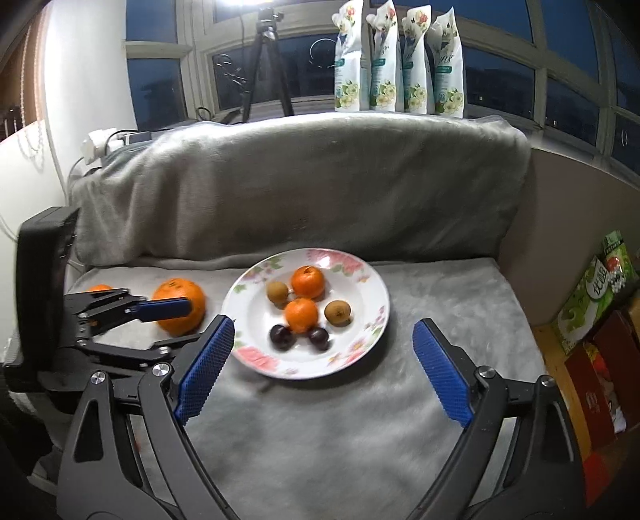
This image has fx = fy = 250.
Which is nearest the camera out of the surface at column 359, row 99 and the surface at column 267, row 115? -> surface at column 359, row 99
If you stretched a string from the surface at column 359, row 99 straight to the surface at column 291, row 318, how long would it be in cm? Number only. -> 35.7
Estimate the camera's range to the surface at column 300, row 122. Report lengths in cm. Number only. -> 24.8
